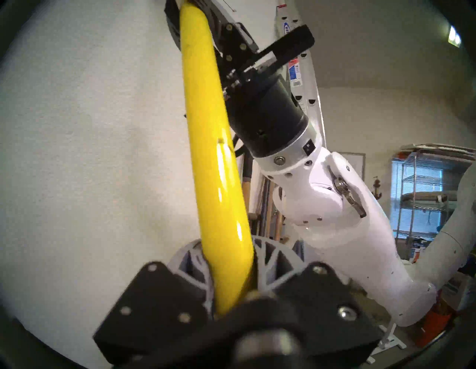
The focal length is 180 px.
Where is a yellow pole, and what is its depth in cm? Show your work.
Location: (227, 244)
Edge pixels: (191, 160), (234, 152)
Span in the image = √((234 − 191)² + (160 − 152)²) = 44 px
Actual span ≈ 2.3 cm
Depth = focal length × actual span / span in the image = 180 × 2.3 / 44 = 9.4 cm
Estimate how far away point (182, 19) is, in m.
0.12
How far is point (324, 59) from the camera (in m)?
2.31
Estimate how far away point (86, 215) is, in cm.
23.7
